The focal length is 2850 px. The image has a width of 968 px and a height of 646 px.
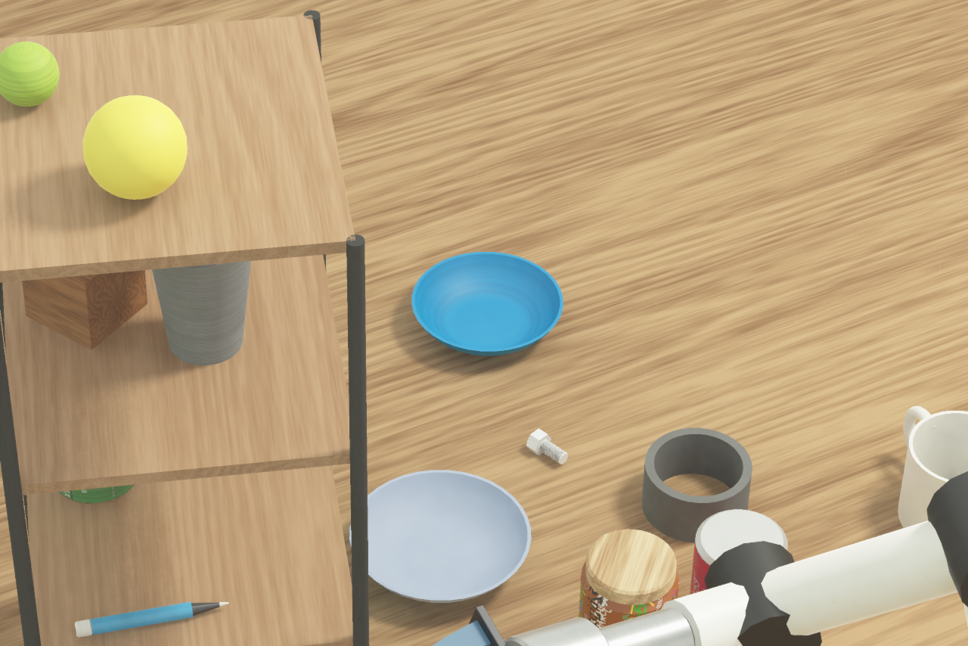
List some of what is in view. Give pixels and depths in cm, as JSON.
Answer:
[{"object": "ball", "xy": [28, 74], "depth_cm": 188.0}]

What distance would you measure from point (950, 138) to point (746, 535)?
0.72 meters

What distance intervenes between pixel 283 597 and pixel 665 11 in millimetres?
1103

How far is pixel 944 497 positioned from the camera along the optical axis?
5.962ft

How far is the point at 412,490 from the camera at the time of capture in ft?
7.97

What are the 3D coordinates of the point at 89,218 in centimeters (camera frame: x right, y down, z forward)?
(-25.3, -6.7, 182.4)

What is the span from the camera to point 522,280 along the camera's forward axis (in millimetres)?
2643

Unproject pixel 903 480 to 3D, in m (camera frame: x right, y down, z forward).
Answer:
(0.357, 0.134, 2.422)

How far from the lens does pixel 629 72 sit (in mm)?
2917

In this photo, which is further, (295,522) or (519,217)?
(519,217)

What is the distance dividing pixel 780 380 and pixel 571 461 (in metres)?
0.22

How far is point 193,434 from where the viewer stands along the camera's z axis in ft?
6.39

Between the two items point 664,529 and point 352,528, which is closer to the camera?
point 352,528

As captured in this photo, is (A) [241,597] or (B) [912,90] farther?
(B) [912,90]

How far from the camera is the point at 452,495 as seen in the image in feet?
7.98

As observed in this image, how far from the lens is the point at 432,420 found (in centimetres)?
252.3

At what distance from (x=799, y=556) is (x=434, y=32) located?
81.3cm

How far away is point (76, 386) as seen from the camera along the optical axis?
6.499ft
